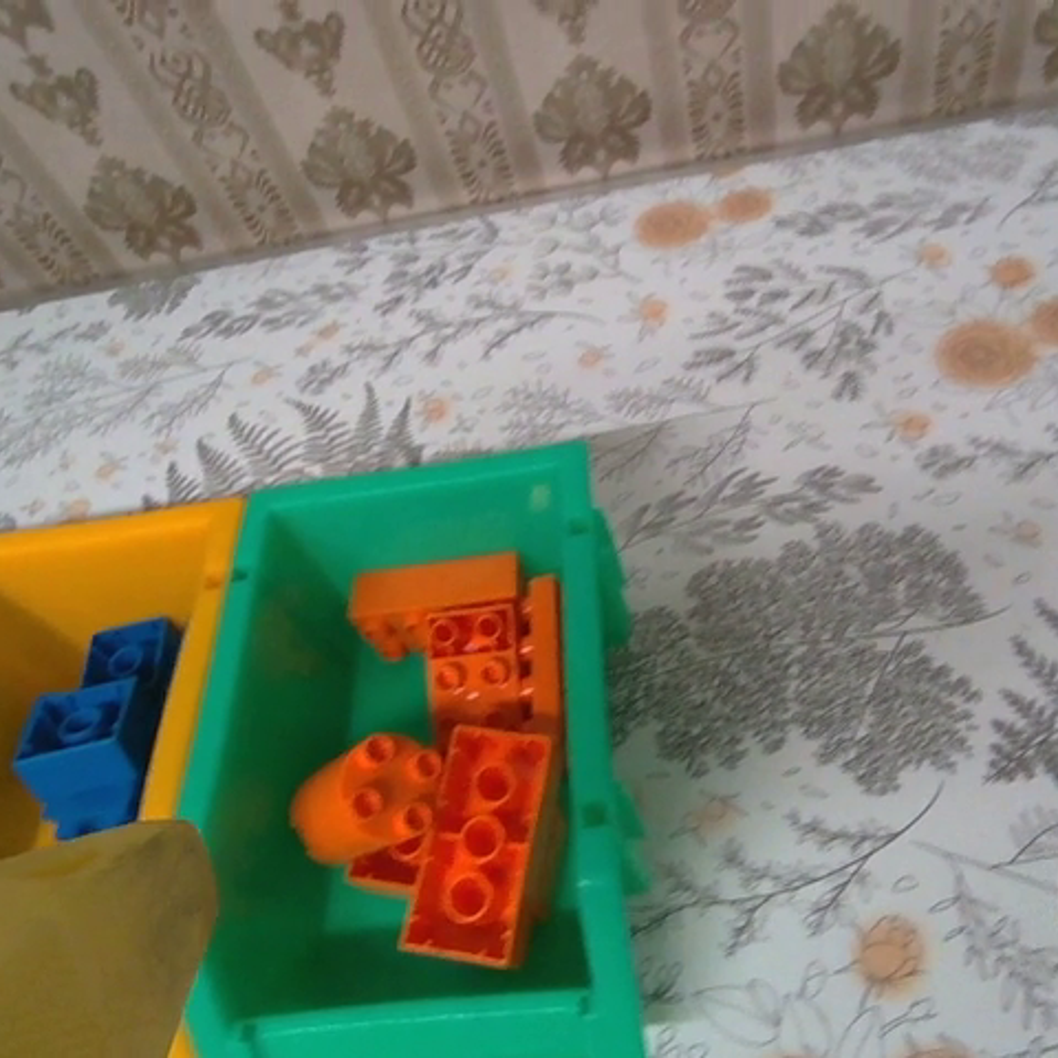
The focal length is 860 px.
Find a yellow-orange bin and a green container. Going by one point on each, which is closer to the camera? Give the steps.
Yellow-orange bin: pixel (12, 605), depth ≈ 32.2 cm
Green container: pixel (305, 975), depth ≈ 26.7 cm
Depths: 26.7 < 32.2
Answer: green container
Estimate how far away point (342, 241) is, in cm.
52.1
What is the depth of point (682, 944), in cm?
26.7
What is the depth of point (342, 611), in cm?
33.0
